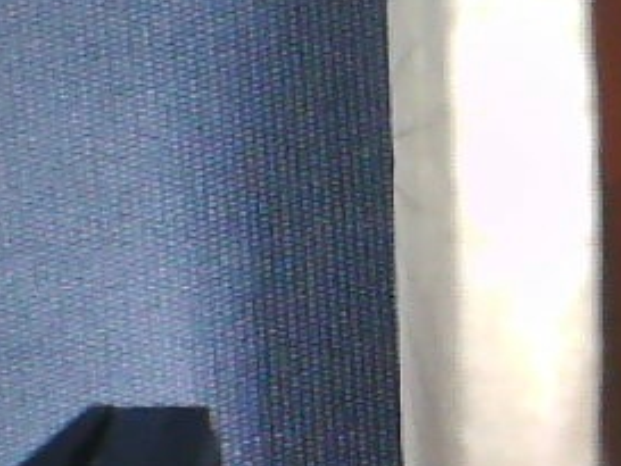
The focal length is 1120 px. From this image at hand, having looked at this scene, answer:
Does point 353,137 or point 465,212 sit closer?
point 465,212

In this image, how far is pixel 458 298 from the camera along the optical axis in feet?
0.284

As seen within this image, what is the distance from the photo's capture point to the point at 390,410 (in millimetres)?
260

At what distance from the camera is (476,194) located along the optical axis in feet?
0.276

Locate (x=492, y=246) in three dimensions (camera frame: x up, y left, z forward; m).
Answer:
(-0.001, -0.014, 0.085)

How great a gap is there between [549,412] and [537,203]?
0.016m

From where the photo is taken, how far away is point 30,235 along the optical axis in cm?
26.3

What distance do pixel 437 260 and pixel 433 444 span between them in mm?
15

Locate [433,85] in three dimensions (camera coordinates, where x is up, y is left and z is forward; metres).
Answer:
(0.012, -0.010, 0.088)

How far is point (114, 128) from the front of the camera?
262 millimetres

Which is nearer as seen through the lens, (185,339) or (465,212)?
(465,212)

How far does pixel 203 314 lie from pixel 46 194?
0.147 ft

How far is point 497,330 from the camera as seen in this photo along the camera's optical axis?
0.281 feet

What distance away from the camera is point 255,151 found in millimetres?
261

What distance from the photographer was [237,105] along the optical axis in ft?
0.855

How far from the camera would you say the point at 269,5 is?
259mm

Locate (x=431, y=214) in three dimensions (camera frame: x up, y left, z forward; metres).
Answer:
(0.001, -0.010, 0.090)

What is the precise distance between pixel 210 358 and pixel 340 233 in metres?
0.041
